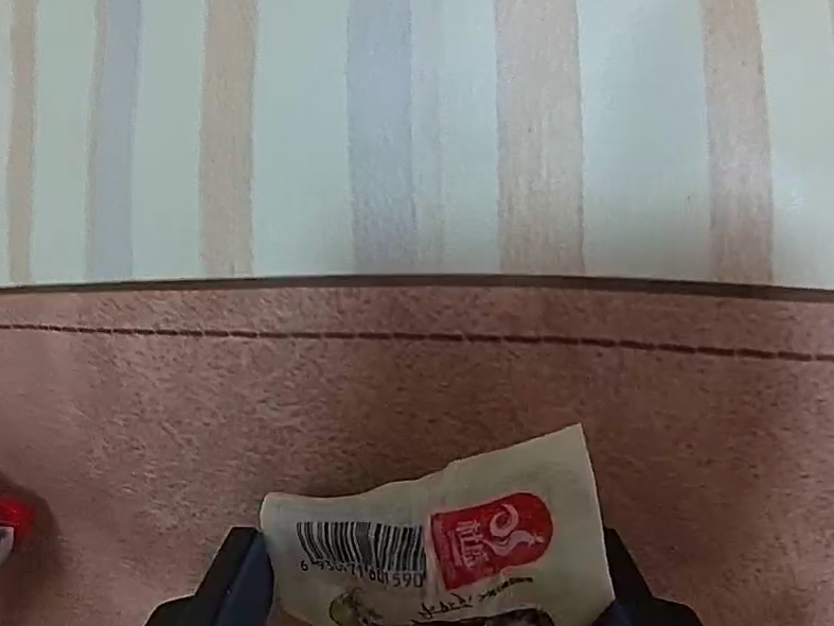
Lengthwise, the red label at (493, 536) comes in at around 18 millimeters.
